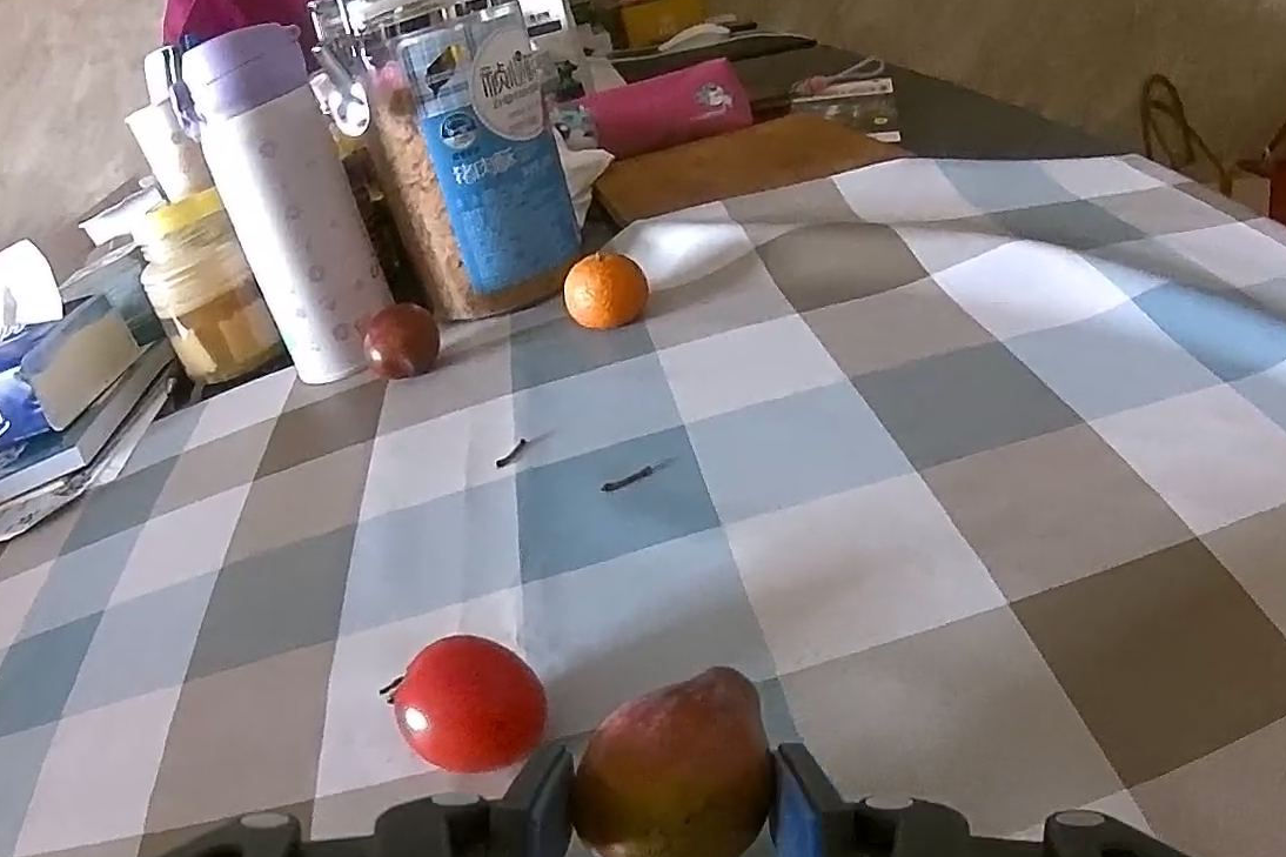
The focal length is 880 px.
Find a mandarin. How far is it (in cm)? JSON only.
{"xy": [608, 292], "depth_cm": 38.4}
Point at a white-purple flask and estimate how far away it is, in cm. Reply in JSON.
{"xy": [285, 211], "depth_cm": 37.8}
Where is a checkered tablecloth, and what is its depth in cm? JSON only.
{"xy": [1007, 484], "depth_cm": 25.5}
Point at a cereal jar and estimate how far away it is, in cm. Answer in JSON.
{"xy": [464, 129], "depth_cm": 37.4}
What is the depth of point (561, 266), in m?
0.44
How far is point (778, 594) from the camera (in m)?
0.24
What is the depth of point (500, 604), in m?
0.27
